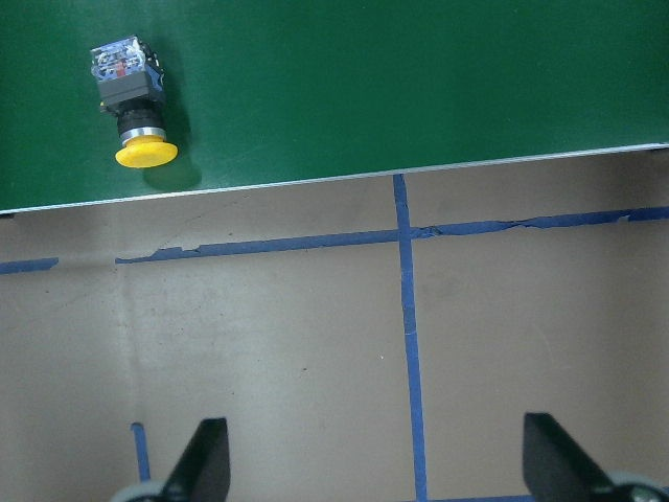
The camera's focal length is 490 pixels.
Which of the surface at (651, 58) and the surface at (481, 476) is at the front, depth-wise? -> The surface at (651, 58)
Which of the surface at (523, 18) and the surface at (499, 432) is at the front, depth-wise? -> The surface at (523, 18)
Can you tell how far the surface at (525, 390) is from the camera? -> 412 millimeters
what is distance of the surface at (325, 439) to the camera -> 425 millimeters
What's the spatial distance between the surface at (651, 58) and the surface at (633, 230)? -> 139 millimeters
